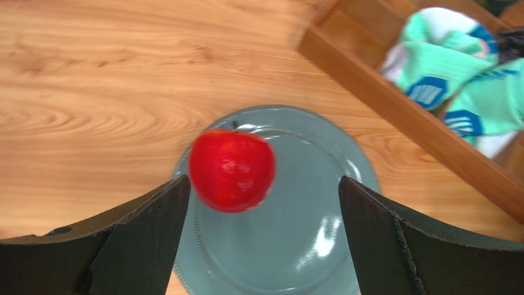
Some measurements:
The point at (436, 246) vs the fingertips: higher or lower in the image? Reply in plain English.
In the image, the point at (436, 246) appears lower than the fingertips.
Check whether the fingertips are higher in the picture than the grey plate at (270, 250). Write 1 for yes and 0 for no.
1.
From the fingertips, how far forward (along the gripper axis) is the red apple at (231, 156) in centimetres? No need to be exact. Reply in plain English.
5 centimetres along the approach axis.
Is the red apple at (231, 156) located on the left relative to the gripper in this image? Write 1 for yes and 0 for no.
1
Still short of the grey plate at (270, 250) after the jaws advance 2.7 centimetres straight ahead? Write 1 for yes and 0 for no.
0
